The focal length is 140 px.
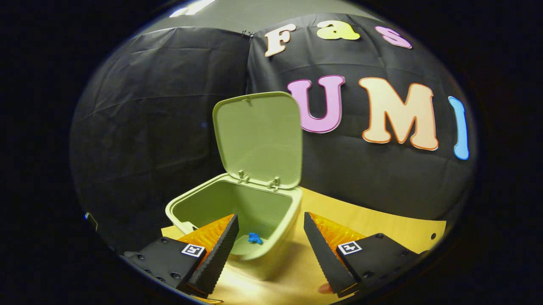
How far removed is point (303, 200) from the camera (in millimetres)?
615

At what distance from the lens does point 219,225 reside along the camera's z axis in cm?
11.8

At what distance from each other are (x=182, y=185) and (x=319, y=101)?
88.9 cm

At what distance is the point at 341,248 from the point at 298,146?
0.182m

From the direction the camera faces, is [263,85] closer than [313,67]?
No

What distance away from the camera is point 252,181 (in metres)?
0.295

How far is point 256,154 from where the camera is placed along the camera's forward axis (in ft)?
0.872

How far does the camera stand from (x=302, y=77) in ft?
1.728

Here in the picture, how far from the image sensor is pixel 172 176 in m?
0.655

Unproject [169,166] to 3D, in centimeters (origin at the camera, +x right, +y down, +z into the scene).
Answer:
(-56.1, 0.5, 63.1)

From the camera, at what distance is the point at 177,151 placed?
0.650 meters

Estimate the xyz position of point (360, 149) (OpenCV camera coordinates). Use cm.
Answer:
(36.2, -7.5, 47.1)

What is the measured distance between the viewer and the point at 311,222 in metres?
0.127

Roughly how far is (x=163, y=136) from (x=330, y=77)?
0.864 meters

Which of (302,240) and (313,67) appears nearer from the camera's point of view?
(302,240)

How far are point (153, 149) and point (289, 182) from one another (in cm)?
72.6
